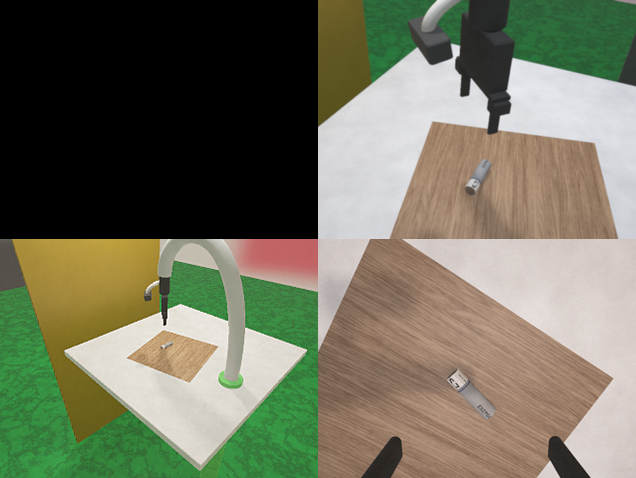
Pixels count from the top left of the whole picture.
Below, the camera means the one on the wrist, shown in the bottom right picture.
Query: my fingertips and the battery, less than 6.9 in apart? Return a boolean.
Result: True
